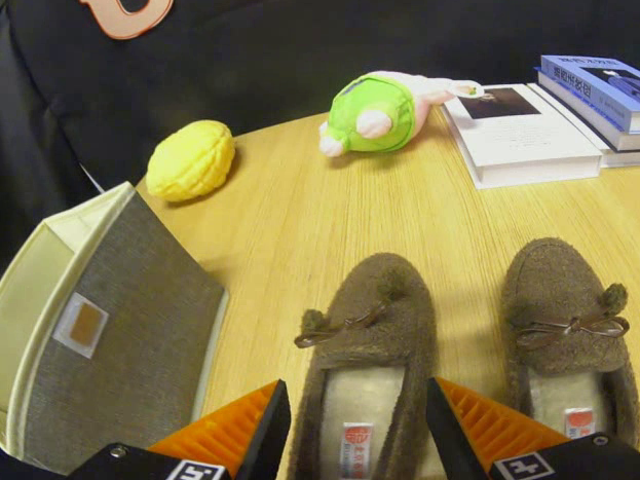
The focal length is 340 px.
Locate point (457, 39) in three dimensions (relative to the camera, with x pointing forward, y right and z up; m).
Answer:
(0.529, 0.266, 0.474)

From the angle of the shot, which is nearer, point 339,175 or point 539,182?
point 539,182

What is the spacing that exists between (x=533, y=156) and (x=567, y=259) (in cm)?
18.9

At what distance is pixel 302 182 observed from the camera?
1.604 feet

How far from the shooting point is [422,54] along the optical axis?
0.576 meters

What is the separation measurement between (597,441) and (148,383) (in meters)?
0.286

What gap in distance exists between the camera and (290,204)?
1.498ft

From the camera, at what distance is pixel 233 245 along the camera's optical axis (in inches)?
17.08

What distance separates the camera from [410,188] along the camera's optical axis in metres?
0.393

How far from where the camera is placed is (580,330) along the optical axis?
13.3 centimetres

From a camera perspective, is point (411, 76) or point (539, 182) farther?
point (411, 76)

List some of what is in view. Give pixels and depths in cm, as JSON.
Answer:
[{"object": "yellow lumpy ball", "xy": [191, 161], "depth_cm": 50.1}, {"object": "storage box", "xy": [119, 346], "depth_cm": 20.9}]

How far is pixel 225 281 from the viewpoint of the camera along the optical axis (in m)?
0.386

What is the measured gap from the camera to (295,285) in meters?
0.342

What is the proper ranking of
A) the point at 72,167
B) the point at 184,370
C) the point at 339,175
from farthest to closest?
the point at 72,167, the point at 339,175, the point at 184,370

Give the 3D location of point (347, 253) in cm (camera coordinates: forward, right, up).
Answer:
(34.9, 2.9, -1.6)

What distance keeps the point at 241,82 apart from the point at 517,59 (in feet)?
2.014

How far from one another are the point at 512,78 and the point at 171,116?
0.831 metres
